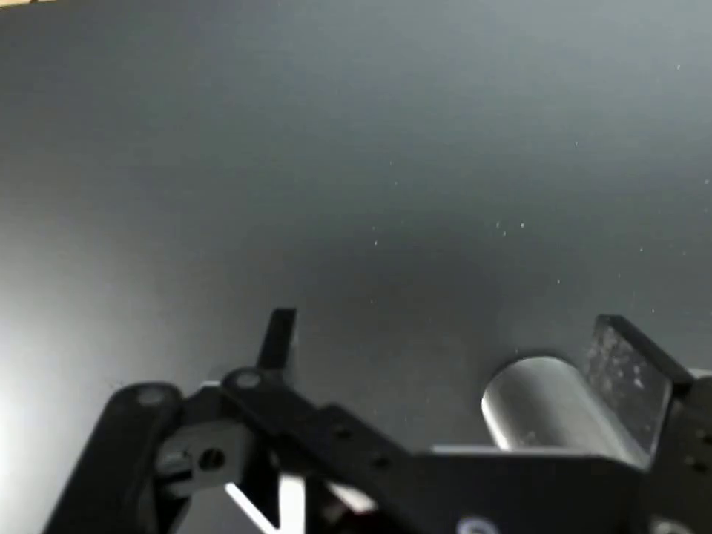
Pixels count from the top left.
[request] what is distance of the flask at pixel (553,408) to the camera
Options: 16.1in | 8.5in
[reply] 16.1in
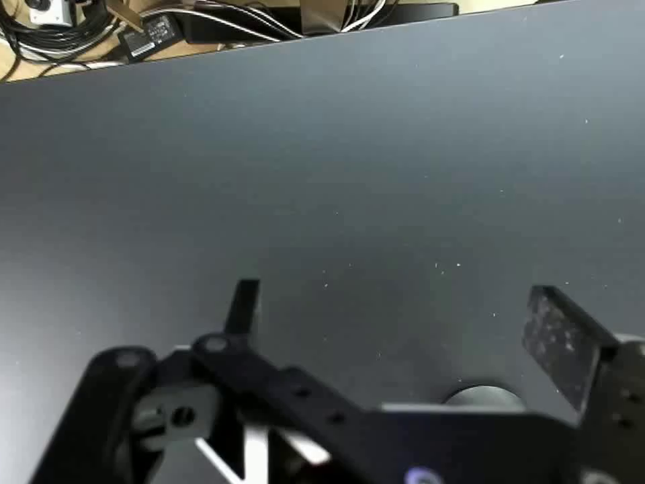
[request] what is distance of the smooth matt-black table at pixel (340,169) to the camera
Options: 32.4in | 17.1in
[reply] 17.1in
